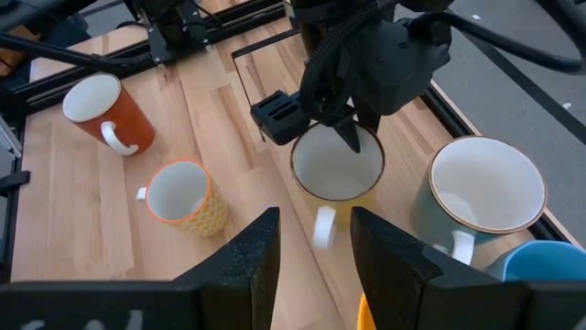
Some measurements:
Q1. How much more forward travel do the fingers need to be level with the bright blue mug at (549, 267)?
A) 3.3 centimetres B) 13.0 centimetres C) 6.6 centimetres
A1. B)

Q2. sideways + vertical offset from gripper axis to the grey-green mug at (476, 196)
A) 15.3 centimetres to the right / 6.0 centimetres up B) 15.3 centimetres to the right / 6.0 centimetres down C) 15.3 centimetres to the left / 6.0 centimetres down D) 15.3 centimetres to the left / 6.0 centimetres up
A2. B)

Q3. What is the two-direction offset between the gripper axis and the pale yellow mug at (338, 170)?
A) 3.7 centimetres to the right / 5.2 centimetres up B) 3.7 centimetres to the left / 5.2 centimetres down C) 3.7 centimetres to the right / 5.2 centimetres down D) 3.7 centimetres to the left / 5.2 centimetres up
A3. C)

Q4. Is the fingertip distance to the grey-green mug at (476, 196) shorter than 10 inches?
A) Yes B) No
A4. A)

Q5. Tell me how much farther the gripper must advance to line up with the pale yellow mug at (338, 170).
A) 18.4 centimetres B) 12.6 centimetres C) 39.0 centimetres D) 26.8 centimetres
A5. A)

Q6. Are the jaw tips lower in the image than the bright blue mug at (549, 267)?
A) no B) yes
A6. A)

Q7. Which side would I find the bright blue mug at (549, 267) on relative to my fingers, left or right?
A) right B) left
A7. A)

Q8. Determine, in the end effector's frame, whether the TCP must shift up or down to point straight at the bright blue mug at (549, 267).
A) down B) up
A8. A)

